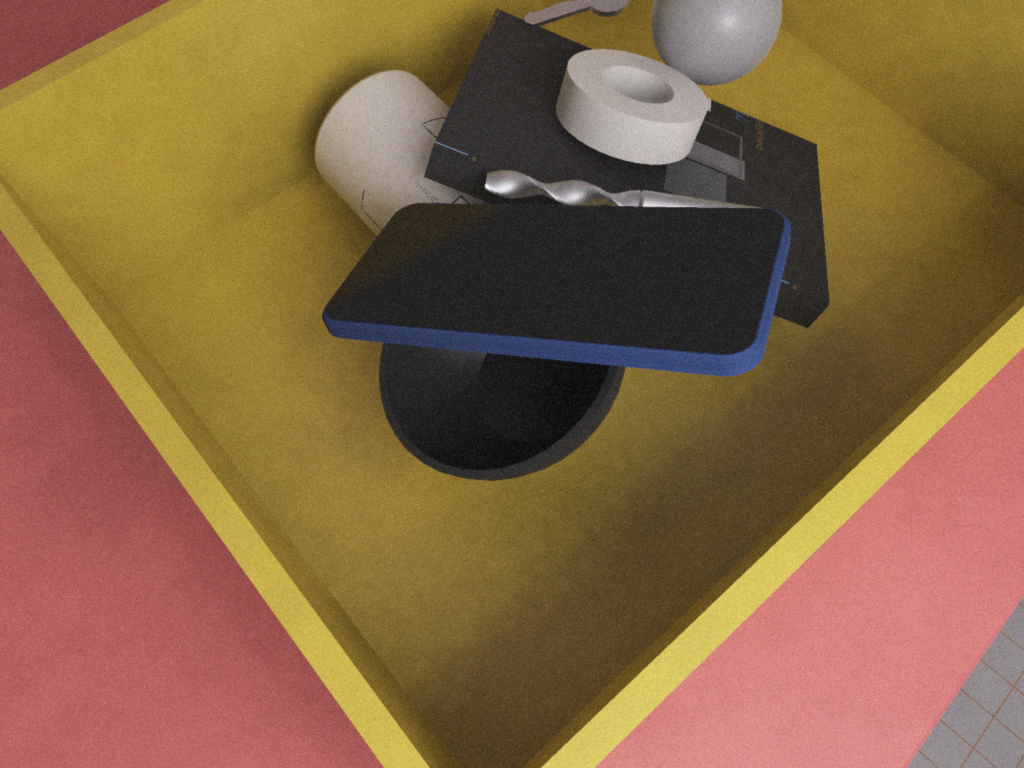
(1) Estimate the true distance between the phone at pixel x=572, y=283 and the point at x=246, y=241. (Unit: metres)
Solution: Around 0.215 m.
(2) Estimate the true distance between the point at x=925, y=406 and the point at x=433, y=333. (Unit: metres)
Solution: Around 0.151 m.
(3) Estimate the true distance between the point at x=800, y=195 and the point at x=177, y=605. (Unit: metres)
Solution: Around 0.329 m.
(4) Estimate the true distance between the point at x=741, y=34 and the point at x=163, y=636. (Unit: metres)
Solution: Around 0.345 m.
